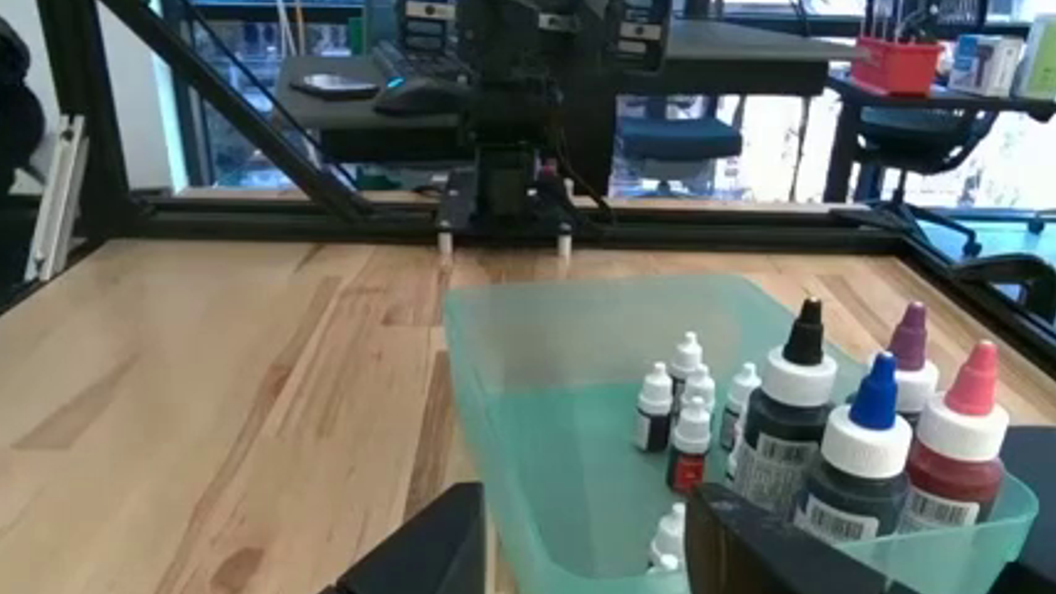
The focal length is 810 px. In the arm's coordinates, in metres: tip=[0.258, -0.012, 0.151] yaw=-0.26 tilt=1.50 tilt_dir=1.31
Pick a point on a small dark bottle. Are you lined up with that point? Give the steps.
Small dark bottle: at (787, 409)
Going straight down, the gripper lands: below the image
Offset right in the image ~ 0.096 m
Offset up in the image ~ 0.189 m
Image right, in the arm's axes = (cos(yaw), sin(yaw)) = (cos(-0.26), sin(-0.26)) = (0.966, -0.257)
Image up, in the arm's axes = (-sin(yaw), cos(yaw)) = (0.257, 0.966)
Move = offset right * image right + offset up * image up = 0.096 * (0.966, -0.257) + 0.189 * (0.257, 0.966) = (0.141, 0.158) m
Goal = tip + move = (0.258, -0.012) + (0.141, 0.158) = (0.399, 0.146) m
Distance to move = sqrt(0.141**2 + 0.158**2) = 0.212 m
Lined up (within 0.02 m)? 0.212 >= 0.02, so no
